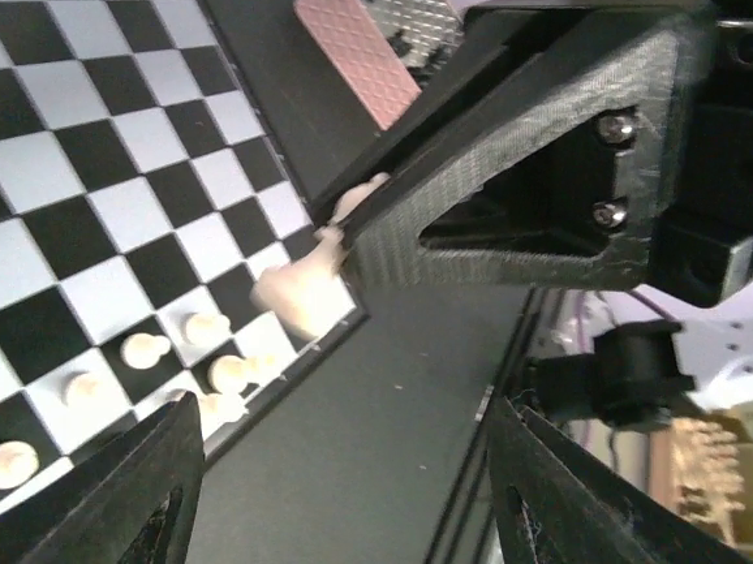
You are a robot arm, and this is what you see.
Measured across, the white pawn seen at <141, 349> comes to 0.020 meters.
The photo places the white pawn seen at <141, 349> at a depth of 0.226 meters.
